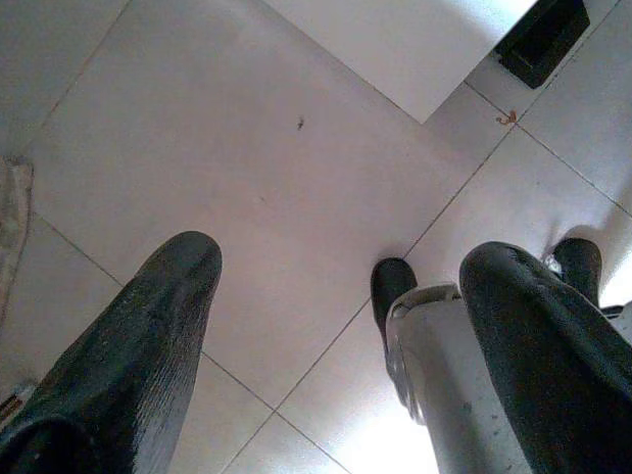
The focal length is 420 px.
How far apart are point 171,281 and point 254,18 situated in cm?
62.8

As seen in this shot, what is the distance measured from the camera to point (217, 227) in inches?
24.90

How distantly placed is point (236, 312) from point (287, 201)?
0.185 meters

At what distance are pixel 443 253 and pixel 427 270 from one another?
0.034 meters

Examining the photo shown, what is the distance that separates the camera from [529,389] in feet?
0.242

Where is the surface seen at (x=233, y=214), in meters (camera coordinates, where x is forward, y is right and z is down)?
(0.629, -0.125, -0.035)

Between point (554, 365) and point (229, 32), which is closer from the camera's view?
point (554, 365)

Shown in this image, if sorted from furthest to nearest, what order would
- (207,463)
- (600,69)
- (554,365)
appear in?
(207,463), (600,69), (554,365)

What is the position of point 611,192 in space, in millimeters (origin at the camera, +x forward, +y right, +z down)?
(592, 422, -64)

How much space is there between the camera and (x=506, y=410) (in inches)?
3.33

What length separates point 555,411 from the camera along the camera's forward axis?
67 millimetres

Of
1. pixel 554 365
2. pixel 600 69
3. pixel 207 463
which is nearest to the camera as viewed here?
pixel 554 365

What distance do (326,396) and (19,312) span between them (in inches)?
20.24

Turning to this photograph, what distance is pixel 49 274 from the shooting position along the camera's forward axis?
66.4 centimetres

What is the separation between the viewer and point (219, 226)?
63.2cm

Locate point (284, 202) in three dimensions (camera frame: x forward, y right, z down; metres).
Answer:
(0.621, -0.047, -0.051)

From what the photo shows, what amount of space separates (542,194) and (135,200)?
610mm

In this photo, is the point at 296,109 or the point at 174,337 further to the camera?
the point at 296,109

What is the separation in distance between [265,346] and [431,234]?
0.300m

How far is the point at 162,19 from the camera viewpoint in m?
0.626

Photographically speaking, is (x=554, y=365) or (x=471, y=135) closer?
(x=554, y=365)

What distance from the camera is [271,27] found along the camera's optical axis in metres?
0.607

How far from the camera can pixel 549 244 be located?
604 millimetres
